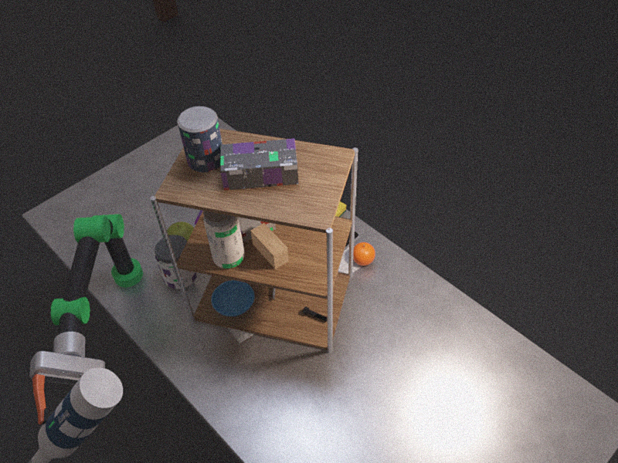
The Euclidean distance from the bottle @ column 78, row 414 to the block @ column 269, row 245 measures 0.48 metres.
Seen from the camera, pixel column 57, row 316 lies at a depth of 1.25 metres.
The depth of pixel column 5, row 171 is 2.77 metres.
Of the box @ column 259, row 164 and the bowl @ column 232, row 298, the one in front from the camera's view is the box.
The extra depth of pixel column 159, row 421 over the block @ column 269, row 245 is 0.71 metres.
